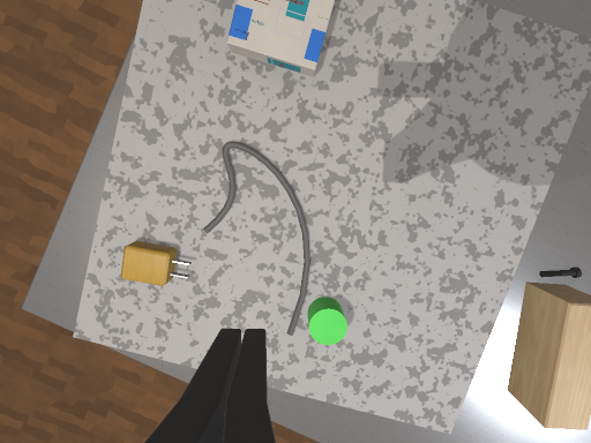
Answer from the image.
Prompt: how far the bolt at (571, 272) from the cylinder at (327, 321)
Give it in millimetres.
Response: 239 millimetres.

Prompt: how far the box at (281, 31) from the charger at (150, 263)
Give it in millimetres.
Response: 224 millimetres.

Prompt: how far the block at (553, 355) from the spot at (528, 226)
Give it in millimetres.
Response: 115 millimetres.

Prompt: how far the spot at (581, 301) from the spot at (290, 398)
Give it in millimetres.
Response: 277 millimetres.

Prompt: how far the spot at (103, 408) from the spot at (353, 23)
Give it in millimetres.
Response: 1371 millimetres.

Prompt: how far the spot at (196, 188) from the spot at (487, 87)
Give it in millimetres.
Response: 279 millimetres.

